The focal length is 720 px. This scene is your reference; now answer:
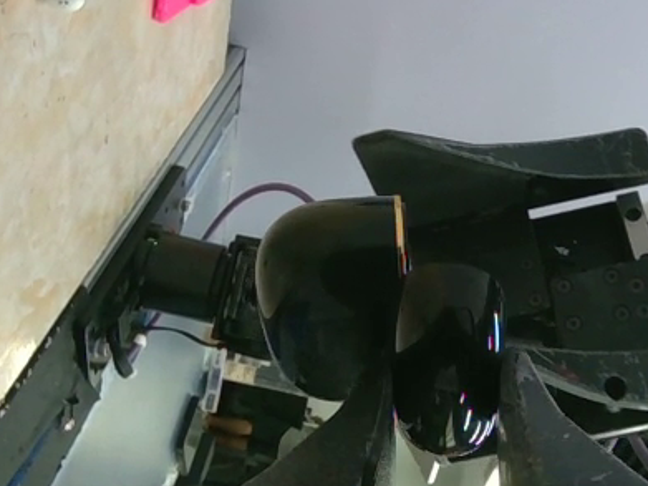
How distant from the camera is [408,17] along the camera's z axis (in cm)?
73.8

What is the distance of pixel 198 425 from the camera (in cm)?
103.7

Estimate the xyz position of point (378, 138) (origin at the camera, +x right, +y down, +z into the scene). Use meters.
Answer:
(0.017, -0.031, 0.218)

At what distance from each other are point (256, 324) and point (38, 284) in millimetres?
170

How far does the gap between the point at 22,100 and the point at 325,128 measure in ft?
1.668

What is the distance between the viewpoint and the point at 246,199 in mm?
906

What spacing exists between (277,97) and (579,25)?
0.336 m

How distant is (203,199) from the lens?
0.770 m

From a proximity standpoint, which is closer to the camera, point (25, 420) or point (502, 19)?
point (25, 420)

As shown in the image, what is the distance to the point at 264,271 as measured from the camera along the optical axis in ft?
0.480

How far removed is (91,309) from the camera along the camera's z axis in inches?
19.96

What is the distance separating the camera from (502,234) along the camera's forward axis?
0.885ft

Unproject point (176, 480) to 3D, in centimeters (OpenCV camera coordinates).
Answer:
(-20.7, 34.0, 106.2)

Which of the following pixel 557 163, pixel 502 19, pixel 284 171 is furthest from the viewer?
pixel 284 171

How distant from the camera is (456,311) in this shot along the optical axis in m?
0.122

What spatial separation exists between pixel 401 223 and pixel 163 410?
763 mm

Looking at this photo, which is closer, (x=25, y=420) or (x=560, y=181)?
(x=560, y=181)

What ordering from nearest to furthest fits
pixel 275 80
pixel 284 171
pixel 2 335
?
1. pixel 2 335
2. pixel 275 80
3. pixel 284 171

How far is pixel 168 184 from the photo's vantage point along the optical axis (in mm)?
622

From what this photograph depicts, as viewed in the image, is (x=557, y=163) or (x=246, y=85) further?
(x=246, y=85)

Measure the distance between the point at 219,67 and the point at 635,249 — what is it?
1.773 ft

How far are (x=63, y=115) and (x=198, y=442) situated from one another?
738 mm

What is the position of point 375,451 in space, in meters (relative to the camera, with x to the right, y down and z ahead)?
(0.007, 0.028, 0.094)
